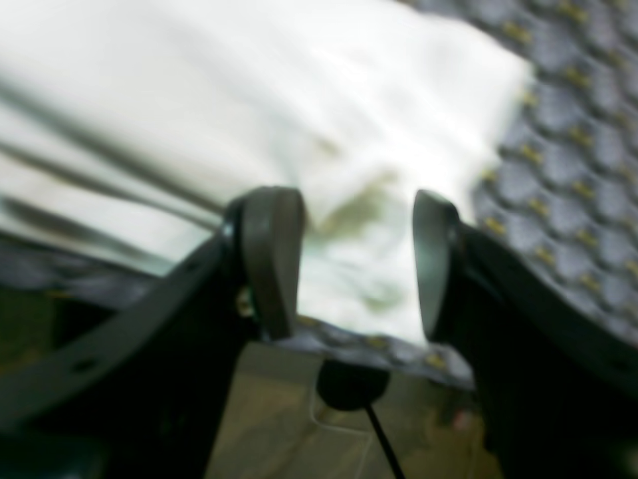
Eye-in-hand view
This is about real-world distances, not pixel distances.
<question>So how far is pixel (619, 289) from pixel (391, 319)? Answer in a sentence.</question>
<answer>Taking depth into account, pixel (619, 289) and pixel (391, 319) are 14.8 centimeters apart.</answer>
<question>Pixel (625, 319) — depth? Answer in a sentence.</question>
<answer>Measured from the camera, pixel (625, 319) is 20.8 centimeters away.</answer>
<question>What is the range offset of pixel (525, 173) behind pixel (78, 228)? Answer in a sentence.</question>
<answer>Depth-wise, pixel (525, 173) exceeds pixel (78, 228) by 3.0 centimeters.</answer>
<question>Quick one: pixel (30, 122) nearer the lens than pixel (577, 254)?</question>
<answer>Yes.</answer>
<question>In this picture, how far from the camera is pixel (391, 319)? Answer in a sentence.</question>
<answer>Pixel (391, 319) appears at a camera distance of 17.5 centimeters.</answer>
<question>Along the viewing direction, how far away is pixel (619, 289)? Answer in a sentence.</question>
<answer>From where the picture was taken, pixel (619, 289) is about 20.1 centimeters away.</answer>
